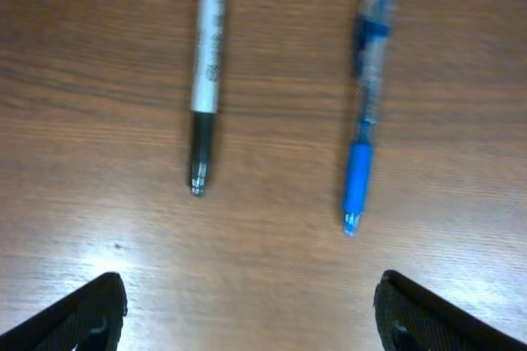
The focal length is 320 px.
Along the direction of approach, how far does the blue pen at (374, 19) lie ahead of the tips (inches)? 4.4
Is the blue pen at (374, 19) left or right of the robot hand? right
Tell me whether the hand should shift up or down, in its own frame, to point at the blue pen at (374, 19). up
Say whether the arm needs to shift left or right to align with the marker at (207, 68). left
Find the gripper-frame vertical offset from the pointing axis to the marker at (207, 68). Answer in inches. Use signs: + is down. -1.9
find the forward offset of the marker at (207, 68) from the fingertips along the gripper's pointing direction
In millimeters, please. 110
